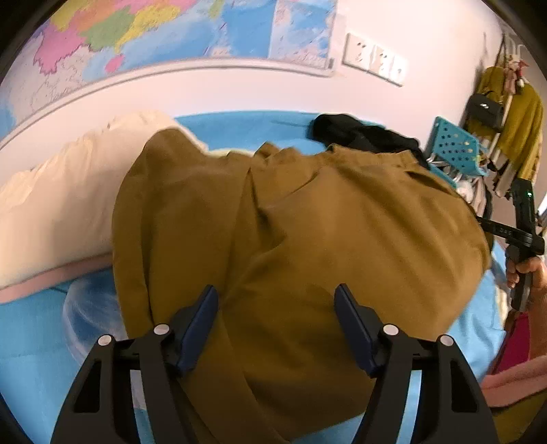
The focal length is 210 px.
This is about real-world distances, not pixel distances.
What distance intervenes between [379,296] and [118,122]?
38.1 centimetres

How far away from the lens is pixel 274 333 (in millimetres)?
99

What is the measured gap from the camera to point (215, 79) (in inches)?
11.24

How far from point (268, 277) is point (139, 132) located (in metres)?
0.227

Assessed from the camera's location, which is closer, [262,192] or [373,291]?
[373,291]

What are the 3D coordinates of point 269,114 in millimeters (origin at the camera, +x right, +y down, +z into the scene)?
(-11, -233, 372)

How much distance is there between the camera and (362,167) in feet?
0.785

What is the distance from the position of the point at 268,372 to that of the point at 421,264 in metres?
0.143

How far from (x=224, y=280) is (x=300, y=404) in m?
0.080

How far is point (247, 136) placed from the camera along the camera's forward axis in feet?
1.219

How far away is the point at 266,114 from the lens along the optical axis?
36.9cm

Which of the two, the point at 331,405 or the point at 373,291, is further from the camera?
the point at 373,291

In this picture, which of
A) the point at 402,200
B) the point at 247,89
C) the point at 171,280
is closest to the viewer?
the point at 171,280

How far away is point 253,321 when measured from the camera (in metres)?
0.103

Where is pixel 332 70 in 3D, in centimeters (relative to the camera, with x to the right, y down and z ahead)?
(12.8, -35.6, 35.0)

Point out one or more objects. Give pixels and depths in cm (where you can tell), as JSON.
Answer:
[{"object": "cream garment", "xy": [57, 212]}, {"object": "map", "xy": [154, 30]}, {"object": "large mustard-brown garment", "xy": [291, 232], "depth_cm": 13.7}]

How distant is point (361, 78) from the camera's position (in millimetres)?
383

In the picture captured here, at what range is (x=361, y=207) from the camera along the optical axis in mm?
182
